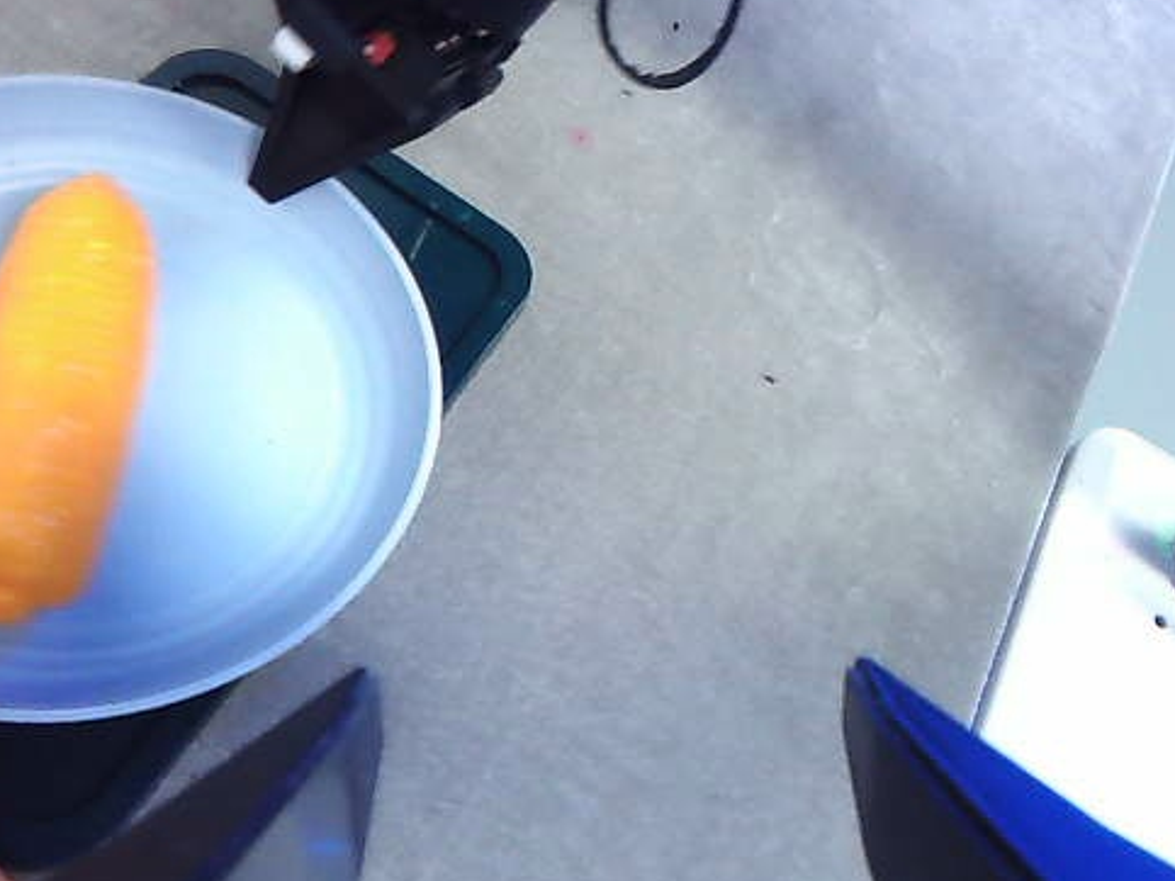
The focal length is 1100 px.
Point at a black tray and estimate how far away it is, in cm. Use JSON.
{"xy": [32, 794], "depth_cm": 31.3}
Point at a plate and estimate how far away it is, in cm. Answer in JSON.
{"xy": [288, 427], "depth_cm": 37.4}
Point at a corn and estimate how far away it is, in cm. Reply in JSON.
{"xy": [40, 427], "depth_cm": 30.3}
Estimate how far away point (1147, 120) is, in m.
0.607
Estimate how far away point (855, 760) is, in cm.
11.6
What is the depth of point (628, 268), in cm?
46.1
